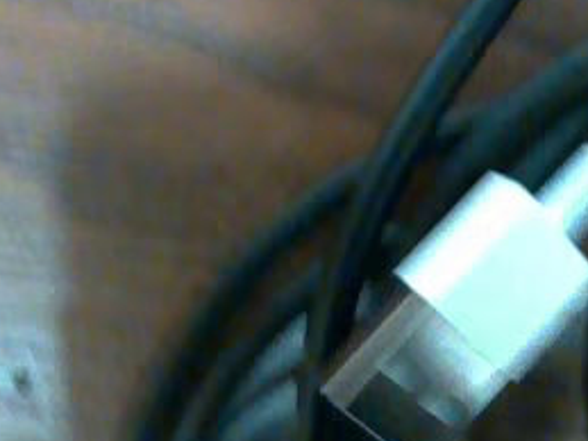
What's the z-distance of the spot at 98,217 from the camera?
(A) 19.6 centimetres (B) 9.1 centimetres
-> B
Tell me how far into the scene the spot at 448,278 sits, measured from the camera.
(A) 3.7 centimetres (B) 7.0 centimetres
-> B
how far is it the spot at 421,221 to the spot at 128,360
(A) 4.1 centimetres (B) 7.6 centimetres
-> A
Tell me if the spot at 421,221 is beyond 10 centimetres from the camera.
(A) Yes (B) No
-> B
